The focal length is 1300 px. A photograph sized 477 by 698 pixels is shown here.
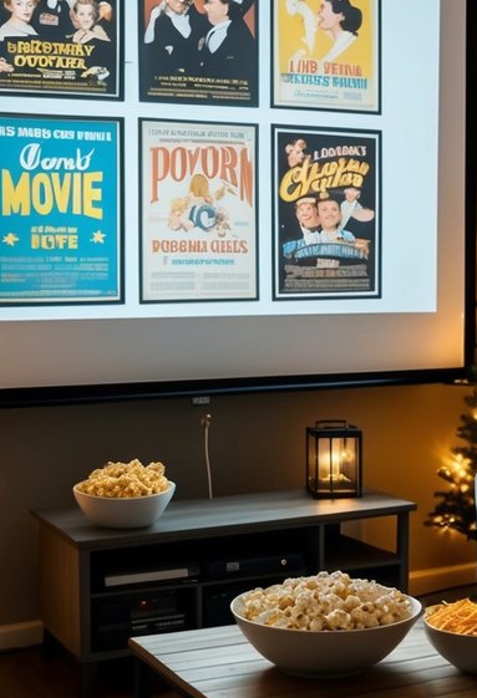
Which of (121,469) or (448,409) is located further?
(448,409)

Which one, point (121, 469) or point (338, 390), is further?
point (338, 390)

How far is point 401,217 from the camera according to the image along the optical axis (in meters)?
4.62

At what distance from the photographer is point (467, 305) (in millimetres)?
4775

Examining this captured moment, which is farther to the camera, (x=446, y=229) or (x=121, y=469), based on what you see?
(x=446, y=229)

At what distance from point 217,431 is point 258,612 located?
1883 millimetres

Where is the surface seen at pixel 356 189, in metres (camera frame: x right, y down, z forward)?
(0.41, -0.56, 4.53)

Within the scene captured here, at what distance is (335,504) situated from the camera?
4205 millimetres

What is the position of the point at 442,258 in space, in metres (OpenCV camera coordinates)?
(0.74, -0.33, 4.73)

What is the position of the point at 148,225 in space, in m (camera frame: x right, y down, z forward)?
(-0.29, -0.40, 4.21)

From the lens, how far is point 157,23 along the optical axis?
414 centimetres

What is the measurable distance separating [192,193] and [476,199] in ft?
3.89

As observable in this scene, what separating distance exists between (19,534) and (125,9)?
1700 mm

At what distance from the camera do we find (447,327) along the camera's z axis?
4757mm

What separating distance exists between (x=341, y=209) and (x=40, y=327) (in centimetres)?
114

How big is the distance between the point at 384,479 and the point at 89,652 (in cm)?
142

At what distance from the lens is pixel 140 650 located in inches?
111

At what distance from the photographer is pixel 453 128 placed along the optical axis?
469 cm

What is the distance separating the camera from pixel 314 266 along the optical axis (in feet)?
14.7

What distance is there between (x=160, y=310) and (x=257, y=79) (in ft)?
2.77

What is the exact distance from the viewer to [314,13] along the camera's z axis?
437 cm
